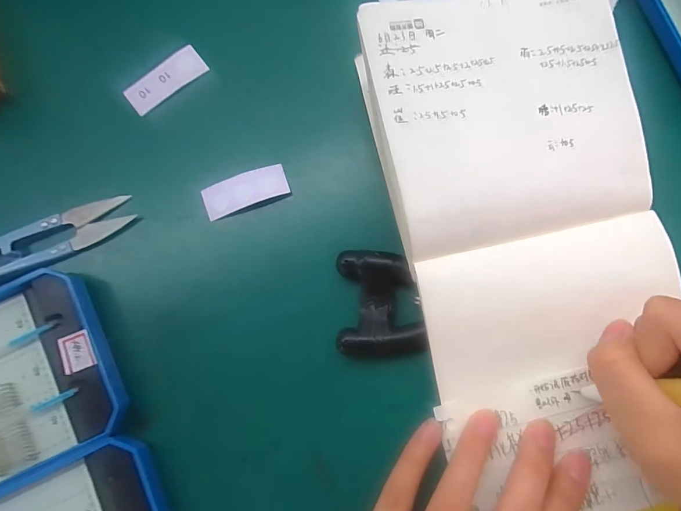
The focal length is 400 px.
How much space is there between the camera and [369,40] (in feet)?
0.561

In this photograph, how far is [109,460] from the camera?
202 mm

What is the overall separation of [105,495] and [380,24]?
252mm

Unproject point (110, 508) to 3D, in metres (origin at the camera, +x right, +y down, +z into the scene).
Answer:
(-0.106, 0.119, 0.200)

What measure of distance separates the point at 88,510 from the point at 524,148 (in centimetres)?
26.4

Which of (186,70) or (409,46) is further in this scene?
(186,70)

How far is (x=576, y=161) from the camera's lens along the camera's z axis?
0.569ft

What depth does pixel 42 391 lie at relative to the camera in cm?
21.2

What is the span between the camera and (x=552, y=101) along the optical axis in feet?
0.574

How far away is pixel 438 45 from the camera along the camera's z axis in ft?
0.575

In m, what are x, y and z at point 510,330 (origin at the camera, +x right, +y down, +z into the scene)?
(0.081, 0.035, 0.179)

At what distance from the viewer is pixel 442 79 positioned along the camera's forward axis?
174mm

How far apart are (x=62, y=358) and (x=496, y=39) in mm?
255

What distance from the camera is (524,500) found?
0.503 ft

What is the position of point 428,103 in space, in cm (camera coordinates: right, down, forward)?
(4.0, -6.8, 17.2)

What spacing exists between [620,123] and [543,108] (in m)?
0.040

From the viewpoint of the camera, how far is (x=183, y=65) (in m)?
0.233

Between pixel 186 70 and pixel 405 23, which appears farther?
pixel 186 70

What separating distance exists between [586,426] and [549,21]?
0.192 m

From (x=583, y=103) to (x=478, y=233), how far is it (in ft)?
0.270

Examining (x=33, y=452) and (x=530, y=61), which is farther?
(x=33, y=452)
